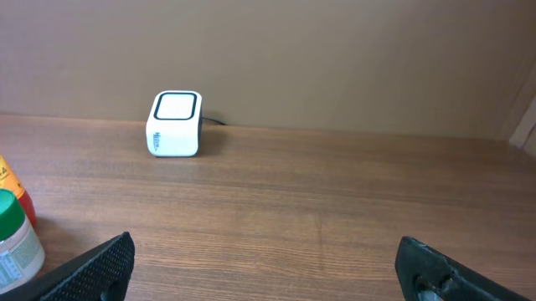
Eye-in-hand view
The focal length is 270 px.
To line up with the jar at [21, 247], the gripper should sidestep left.
Pushing the jar to the white scanner moves it, in depth from the camera, farther
The gripper lines up with the white scanner by moving to the left.
